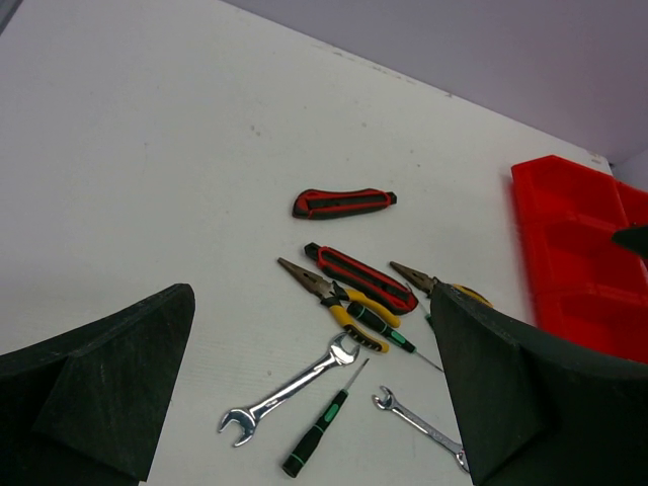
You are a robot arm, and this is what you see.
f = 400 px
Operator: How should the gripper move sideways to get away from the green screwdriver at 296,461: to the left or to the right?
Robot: right
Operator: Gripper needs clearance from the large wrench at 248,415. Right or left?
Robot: right
